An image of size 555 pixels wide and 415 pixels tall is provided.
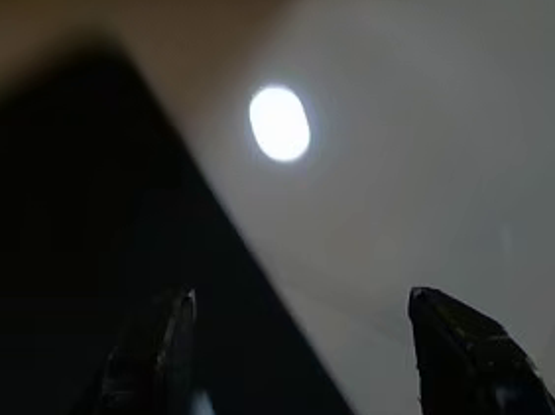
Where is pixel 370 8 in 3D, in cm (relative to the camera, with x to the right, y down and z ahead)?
(9.0, -19.0, 75.8)

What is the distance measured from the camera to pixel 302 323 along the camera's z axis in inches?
26.89

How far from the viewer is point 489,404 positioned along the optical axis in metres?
0.08

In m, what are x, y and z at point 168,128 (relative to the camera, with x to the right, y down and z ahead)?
(-0.098, -0.071, 0.704)

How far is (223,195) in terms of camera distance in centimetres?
69.6

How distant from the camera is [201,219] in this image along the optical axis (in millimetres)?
690

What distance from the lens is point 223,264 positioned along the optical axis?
68.6 centimetres

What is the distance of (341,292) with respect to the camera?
69.4 centimetres

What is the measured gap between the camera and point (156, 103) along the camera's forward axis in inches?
27.96

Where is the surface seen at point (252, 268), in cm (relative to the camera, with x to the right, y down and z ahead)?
(-2.2, 5.4, 68.5)

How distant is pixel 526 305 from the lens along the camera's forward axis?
0.69m

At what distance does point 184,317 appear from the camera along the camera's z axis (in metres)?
0.11
